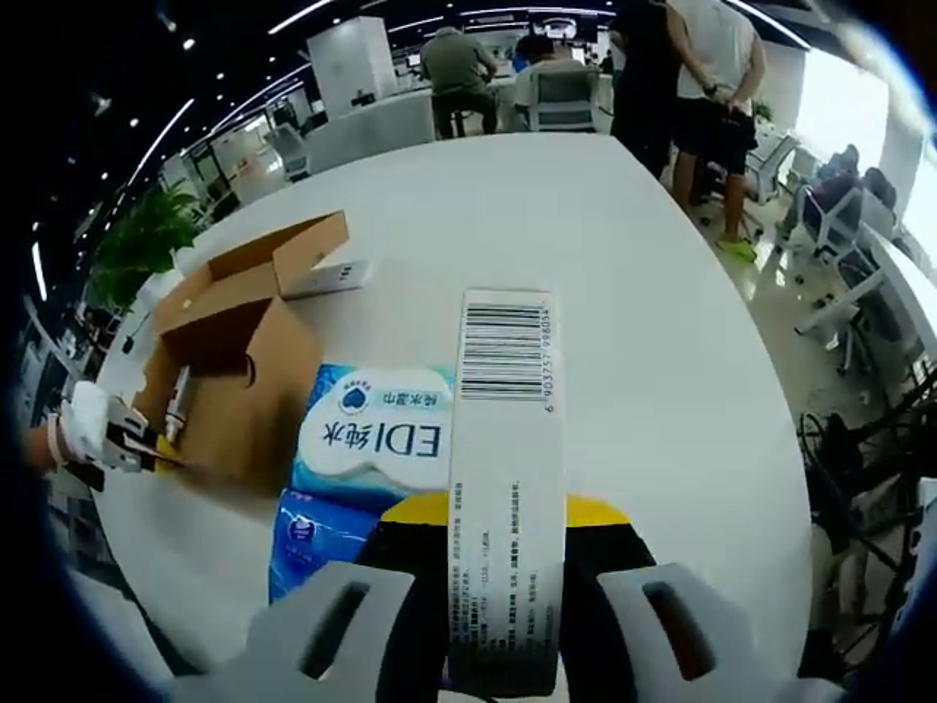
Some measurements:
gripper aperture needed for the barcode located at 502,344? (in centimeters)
2.3 centimeters
